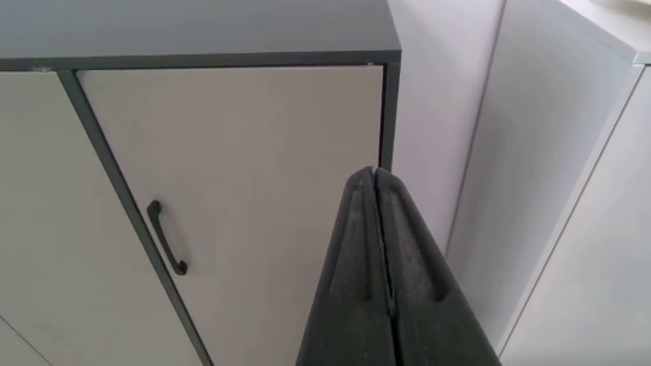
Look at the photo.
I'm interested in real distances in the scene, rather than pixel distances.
I'd like to know the distance between the spot at pixel <306, 239> and the spot at pixel <222, 233>. Answer: About 7.1 cm.
Judging by depth only, is the spot at pixel <222, 233> nearer to the viewer than the spot at pixel <169, 52>? Answer: No.
Can you measure the spot at pixel <89, 81> to the spot at pixel <263, 245>? Answer: About 17.7 cm.
How much is the distance from the spot at pixel <169, 52> to the spot at pixel <282, 346>? Answer: About 32.8 cm.
Need depth of the spot at pixel <263, 245> from the camera. Answer: About 34.6 cm.
At what distance from the camera does the spot at pixel <306, 239> appear? Answer: About 34.1 cm.
Tell me how much more distant the spot at pixel <282, 346> is than the spot at pixel <89, 81>. Answer: About 17.9 cm.
Estimate the camera's range to the spot at pixel <96, 116>. Answer: About 27.7 cm.
